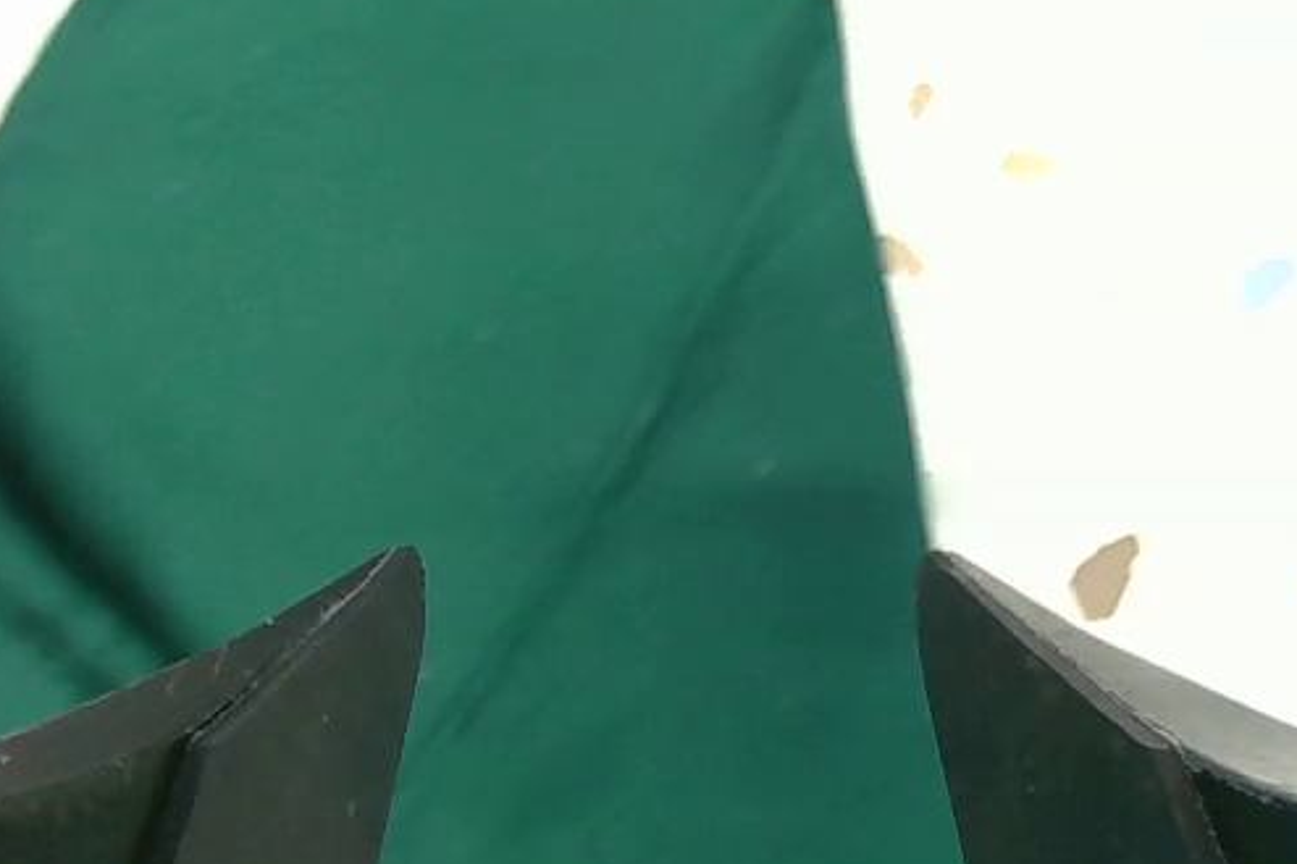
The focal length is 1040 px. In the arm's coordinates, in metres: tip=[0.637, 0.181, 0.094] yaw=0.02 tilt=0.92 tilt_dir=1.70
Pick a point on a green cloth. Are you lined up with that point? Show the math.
Green cloth: at (413, 203)
Where the gripper would land if lowered vertically: (718, 553)
Error right in the image: about -0.066 m
Error up in the image: about 0.076 m
Image right, in the arm's axes = (cos(yaw), sin(yaw)) = (cos(0.02), sin(0.02)) = (1.000, 0.020)
Image up, in the arm's axes = (-sin(yaw), cos(yaw)) = (-0.020, 1.000)
Move = error right * image right + error up * image up = -0.066 * (1.000, 0.020) + 0.076 * (-0.020, 1.000) = (-0.068, 0.075) m
New position = tip + move = (0.637, 0.181) + (-0.068, 0.075) = (0.569, 0.256) m
Length of the move = sqrt((-0.068)^2 + 0.075^2) = 0.101 m
Lined up (within 0.02 m)? 0.101 >= 0.02, so no
